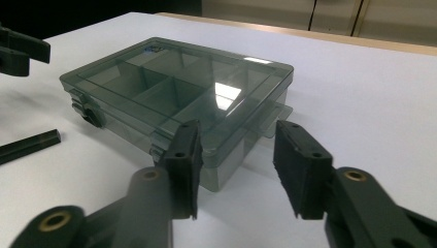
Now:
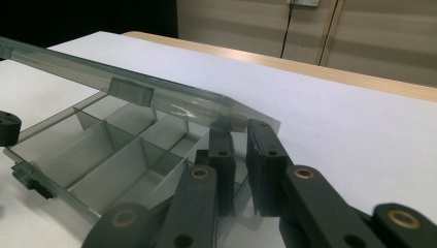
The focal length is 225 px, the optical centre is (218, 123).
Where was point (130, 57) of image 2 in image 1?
[159, 30]
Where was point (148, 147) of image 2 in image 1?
[179, 84]
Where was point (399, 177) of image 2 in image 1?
[415, 118]
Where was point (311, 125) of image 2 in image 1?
[330, 79]
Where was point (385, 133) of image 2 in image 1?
[406, 85]
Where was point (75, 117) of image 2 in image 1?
[116, 67]
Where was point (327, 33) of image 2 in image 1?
[357, 14]
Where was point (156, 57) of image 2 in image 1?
[183, 30]
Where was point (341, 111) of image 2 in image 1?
[362, 68]
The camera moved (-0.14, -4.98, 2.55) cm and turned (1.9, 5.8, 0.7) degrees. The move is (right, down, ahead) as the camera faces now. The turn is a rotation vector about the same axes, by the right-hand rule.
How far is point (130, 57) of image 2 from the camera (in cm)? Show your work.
Match in image 1: (159, 30)
Lens distortion: small
With the camera's turn undone = (159, 30) rotated by (-1.9, -5.8, -0.7) degrees = (134, 37)
Shift in y = 37 - 57 = -20 px
Pixels from centre = 37 - 123 = -86 px
Depth = (focal length * move down - pixels from centre * move ahead) / shift = (225 * (-4.98) - (-86) * 2.55) / (-20) = (-1120.5 - (-219.3)) / (-20) = -901.2 / (-20) = 45.1 cm
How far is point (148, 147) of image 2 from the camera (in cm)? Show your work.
Match in image 1: (179, 84)
Lens distortion: small
With the camera's turn undone = (179, 84) rotated by (-1.9, -5.8, -0.7) degrees = (155, 91)
Shift in y = 91 - 147 = -56 px
Pixels from centre = 91 - 123 = -32 px
Depth = (focal length * move down - pixels from centre * move ahead) / shift = (225 * (-4.98) - (-32) * 2.55) / (-56) = (-1120.5 - (-81.6)) / (-56) = -1038.9 / (-56) = 18.6 cm
